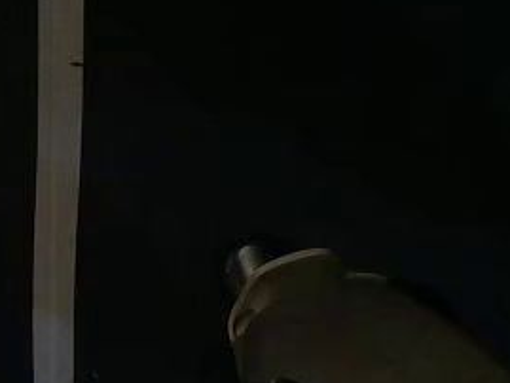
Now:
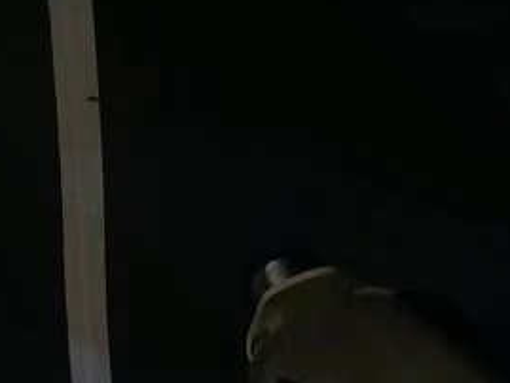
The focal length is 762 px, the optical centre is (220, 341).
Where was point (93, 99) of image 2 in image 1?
[77, 65]
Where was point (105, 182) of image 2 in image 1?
[82, 150]
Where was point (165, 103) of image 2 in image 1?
[151, 74]
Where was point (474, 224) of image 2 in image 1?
[448, 225]
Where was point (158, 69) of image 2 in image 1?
[146, 39]
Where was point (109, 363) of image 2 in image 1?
[72, 334]
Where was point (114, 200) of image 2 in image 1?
[91, 169]
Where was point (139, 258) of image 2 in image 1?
[111, 231]
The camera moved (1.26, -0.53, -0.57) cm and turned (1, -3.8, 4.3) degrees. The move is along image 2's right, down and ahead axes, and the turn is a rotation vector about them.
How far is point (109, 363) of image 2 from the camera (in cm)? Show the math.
Same point in image 1: (72, 334)
Lens distortion: small
Without the rotation = (72, 334) rotated by (-1, 3.8, -4.3) degrees = (124, 356)
Parallax in x = 124 - 109 = 15 px
Pixels from centre = 124 - 220 = -96 px
Depth = (focal length · move right - pixels from centre · move ahead) / parallax = (762 · 1.26 - (-96) · (-0.57)) / 15 = (960.12 - 54.72) / 15 = 905.4 / 15 = 60.4 cm
